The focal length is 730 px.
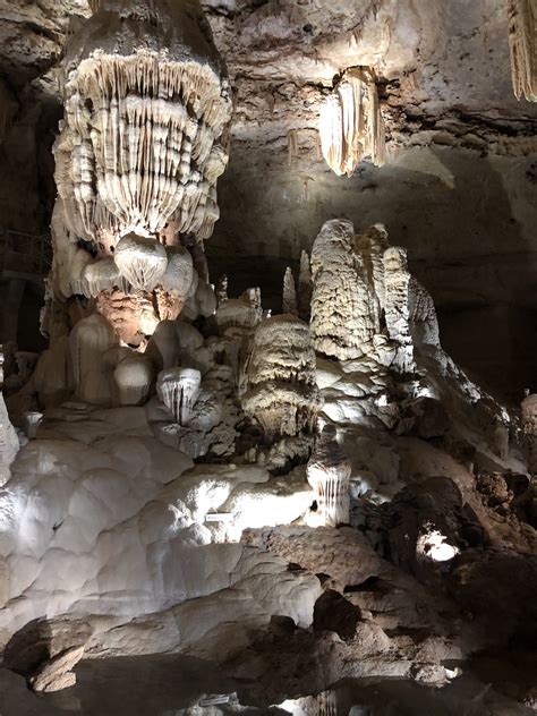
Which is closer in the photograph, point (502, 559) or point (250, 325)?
point (502, 559)

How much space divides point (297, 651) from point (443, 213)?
1335 cm

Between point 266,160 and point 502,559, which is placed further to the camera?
point 266,160

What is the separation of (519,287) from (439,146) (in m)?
4.17

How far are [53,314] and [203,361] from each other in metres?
2.77

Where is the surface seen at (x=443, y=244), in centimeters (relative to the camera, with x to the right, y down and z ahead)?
(425, -277, 1777)

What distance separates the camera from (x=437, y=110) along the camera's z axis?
1516 cm

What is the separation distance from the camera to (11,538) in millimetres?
6633

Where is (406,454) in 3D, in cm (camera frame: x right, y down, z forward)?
(191, 135, 1017)

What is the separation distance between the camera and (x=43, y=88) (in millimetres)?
15125

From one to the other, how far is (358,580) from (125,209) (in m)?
5.93

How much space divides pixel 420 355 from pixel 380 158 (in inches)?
145

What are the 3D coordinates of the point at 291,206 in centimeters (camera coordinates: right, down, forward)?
(55, -356, 1722)

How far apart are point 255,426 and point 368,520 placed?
1779 mm

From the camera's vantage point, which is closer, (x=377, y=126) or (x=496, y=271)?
(x=377, y=126)

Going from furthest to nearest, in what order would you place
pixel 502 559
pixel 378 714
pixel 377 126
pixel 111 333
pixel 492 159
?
pixel 492 159, pixel 377 126, pixel 111 333, pixel 502 559, pixel 378 714

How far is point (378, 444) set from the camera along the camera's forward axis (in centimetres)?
1010

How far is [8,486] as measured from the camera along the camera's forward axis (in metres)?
6.79

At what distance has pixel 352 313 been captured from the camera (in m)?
11.8

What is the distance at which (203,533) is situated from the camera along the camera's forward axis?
24.8 feet

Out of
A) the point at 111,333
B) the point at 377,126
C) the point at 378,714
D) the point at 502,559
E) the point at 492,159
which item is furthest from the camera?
the point at 492,159

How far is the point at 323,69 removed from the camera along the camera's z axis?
13.7 meters

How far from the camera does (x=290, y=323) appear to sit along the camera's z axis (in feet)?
30.1
